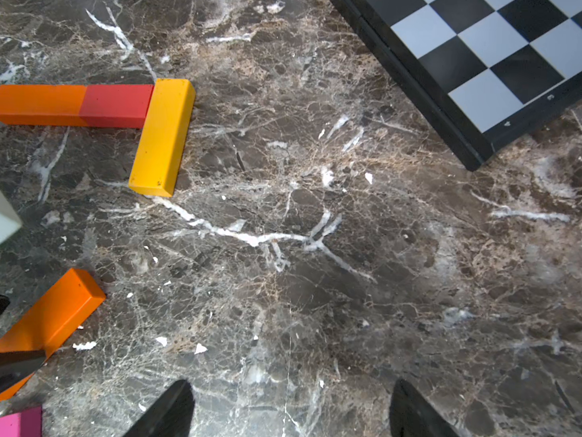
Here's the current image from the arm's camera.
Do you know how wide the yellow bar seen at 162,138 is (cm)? 3.3
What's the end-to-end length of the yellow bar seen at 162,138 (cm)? 9.3
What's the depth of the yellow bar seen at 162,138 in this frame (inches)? 8.2
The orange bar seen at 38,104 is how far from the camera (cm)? 23.0
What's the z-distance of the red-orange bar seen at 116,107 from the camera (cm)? 22.0
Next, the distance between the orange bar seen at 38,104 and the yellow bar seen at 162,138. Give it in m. 0.125
